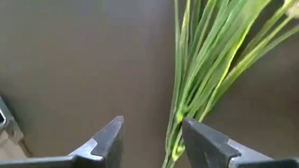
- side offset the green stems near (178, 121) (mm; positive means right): 12
